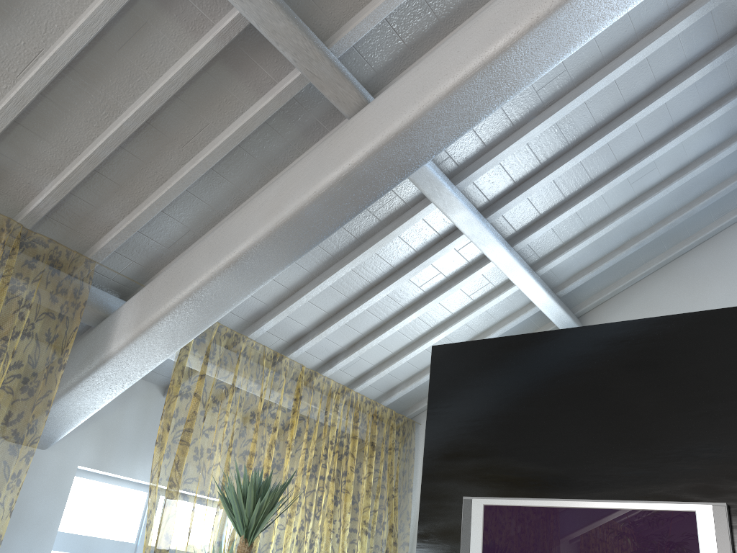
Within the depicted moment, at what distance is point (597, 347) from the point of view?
3610mm

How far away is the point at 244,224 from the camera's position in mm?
3327

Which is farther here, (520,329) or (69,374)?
(520,329)

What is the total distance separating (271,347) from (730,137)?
3617mm

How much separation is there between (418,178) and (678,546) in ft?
7.34

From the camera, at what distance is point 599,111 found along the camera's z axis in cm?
396

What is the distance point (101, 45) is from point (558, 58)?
207cm

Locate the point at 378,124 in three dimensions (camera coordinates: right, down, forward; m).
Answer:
(0.05, -0.72, 3.02)

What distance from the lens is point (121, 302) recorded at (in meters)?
3.96

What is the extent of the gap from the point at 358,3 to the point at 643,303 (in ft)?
11.7

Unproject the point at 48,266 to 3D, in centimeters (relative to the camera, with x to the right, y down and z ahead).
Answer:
(-439, -13, 876)

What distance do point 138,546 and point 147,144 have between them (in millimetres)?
2980

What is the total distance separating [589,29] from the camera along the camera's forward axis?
9.24ft

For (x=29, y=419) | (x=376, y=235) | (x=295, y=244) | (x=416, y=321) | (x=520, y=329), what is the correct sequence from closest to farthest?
(x=295, y=244)
(x=376, y=235)
(x=416, y=321)
(x=520, y=329)
(x=29, y=419)

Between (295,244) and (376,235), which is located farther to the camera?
(376,235)

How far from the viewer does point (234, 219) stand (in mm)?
3401

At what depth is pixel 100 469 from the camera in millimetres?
4350

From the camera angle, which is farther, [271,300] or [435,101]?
[271,300]

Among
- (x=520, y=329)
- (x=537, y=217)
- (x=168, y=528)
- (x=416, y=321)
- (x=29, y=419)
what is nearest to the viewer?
(x=537, y=217)

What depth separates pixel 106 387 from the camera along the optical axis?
12.4ft

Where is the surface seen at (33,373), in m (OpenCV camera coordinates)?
(-4.54, 1.31, 8.65)

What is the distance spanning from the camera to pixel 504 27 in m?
2.79

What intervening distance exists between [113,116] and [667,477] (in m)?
3.25
